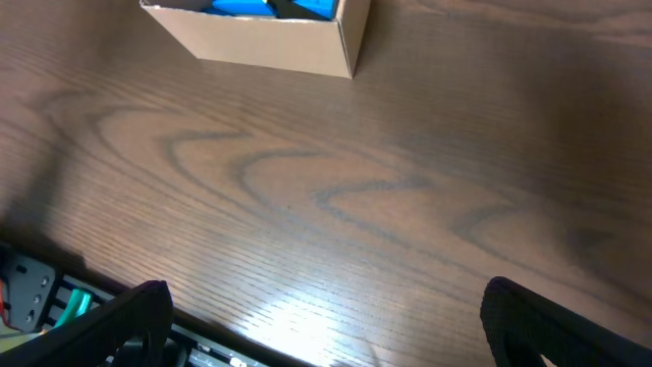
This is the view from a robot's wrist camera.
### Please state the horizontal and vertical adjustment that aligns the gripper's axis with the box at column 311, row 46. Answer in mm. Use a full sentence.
The sideways and vertical offset from the gripper's axis to the box at column 311, row 46 is 12 millimeters left and 59 millimeters up.

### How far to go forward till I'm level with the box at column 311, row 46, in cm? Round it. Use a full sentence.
Moving straight along its axis, the tool tip reaches the level of the box at column 311, row 46 after 25 centimeters.

